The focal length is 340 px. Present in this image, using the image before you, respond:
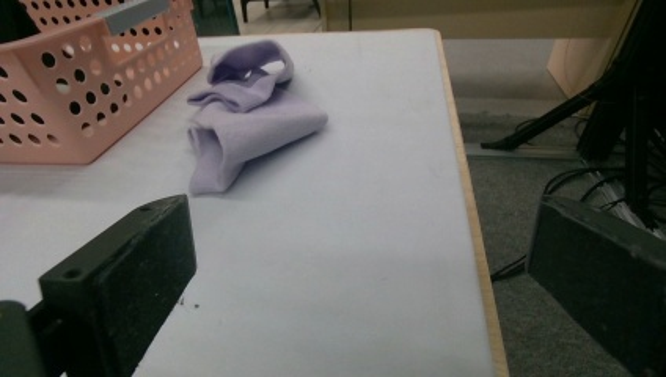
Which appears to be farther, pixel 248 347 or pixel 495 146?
pixel 495 146

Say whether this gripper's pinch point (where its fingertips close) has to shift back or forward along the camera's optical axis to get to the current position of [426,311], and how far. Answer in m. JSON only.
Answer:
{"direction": "forward", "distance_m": 0.020}

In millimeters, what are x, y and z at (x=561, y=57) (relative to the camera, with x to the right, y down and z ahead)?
(1211, -691, 1790)

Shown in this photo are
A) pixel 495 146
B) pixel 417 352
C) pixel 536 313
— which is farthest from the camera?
pixel 495 146

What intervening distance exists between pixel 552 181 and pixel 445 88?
3.728 feet

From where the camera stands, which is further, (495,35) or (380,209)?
(495,35)

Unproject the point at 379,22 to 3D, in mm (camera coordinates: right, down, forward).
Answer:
(202, -710, 1460)

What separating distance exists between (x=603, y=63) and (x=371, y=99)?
1602 millimetres

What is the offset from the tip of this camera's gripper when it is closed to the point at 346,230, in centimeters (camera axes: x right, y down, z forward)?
(-0.2, 1.4, 5.7)

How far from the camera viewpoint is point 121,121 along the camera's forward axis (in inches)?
10.30

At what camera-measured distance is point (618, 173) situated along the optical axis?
1.150 m

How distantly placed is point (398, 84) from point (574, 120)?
150.9 centimetres

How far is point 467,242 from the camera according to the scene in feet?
0.513

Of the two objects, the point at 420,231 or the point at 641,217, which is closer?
the point at 420,231

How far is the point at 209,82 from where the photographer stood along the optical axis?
27.6 centimetres

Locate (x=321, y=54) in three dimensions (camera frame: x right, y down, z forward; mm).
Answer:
(-12, -148, 376)

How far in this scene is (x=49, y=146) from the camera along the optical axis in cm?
23.0

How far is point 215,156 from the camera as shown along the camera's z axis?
220 mm

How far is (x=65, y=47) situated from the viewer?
8.51 inches

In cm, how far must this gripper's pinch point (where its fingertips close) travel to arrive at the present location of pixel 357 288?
4.7

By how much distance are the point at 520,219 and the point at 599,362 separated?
44.4cm

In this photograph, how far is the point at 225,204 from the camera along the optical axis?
193 mm

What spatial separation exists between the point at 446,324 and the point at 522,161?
1367mm

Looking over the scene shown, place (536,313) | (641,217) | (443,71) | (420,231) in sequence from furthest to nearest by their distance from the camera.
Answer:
(641,217) > (536,313) > (443,71) > (420,231)

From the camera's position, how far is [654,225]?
96.4cm

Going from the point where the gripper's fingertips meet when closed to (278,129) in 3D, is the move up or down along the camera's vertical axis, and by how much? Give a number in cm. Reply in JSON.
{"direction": "up", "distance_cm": 4.4}

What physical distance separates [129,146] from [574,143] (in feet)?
5.086
